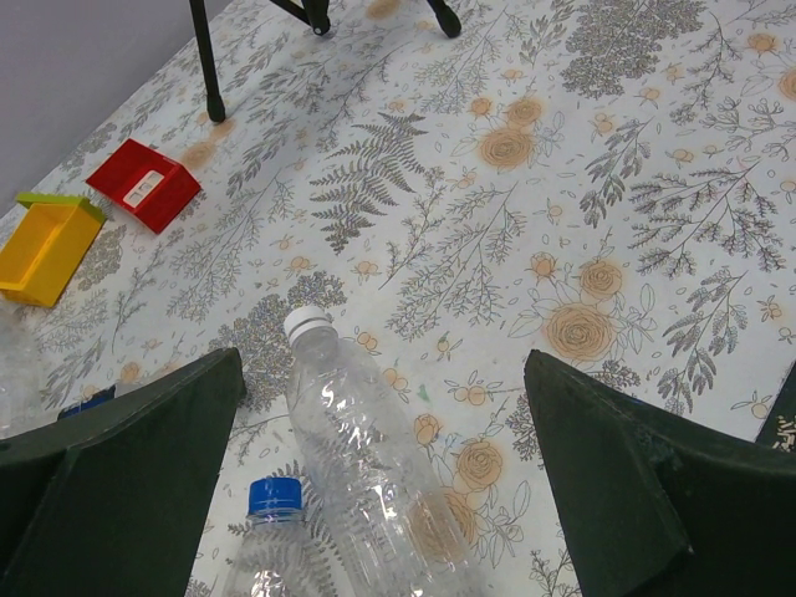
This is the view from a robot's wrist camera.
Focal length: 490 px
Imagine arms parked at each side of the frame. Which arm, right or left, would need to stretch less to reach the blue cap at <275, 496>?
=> Left.
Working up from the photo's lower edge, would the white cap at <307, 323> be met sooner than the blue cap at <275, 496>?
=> No.
